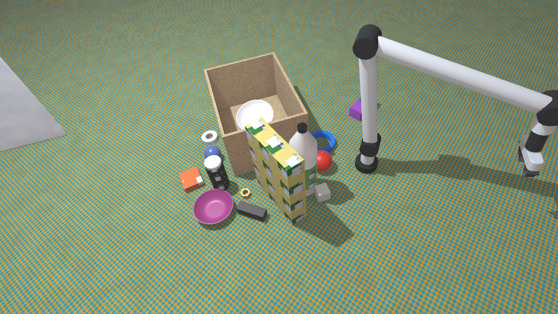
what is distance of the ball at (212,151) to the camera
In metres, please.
1.219 m
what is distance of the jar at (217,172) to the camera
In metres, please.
1.082 m
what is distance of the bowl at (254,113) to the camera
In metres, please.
1.268 m
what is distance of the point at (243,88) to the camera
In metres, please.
1.408 m
